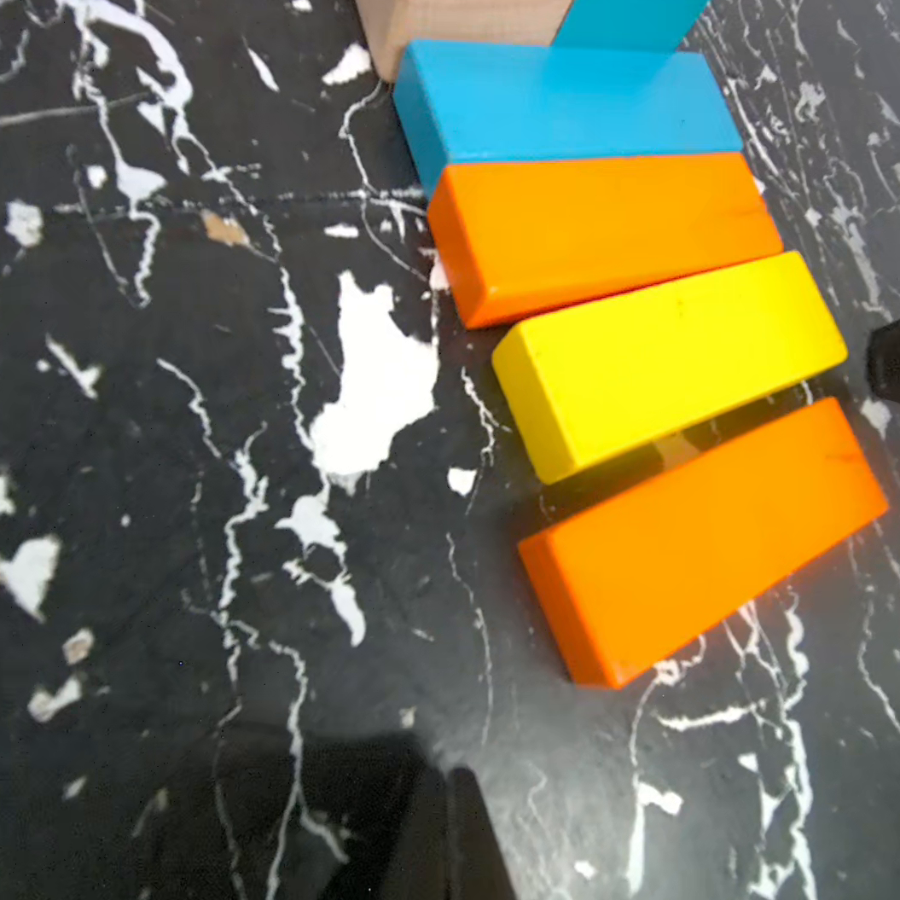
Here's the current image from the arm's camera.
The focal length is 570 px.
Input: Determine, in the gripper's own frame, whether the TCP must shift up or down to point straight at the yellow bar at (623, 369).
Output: The gripper should go up.
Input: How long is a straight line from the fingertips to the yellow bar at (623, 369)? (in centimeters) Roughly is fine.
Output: I'd put it at 8 cm.
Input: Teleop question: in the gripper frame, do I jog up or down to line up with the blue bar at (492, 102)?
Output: The gripper should go up.
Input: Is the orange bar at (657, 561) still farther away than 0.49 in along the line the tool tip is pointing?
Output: Yes
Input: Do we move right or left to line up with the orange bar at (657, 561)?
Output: Right, that's it.
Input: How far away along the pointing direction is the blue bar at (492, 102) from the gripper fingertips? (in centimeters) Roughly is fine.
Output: 8 cm from the fingertips.
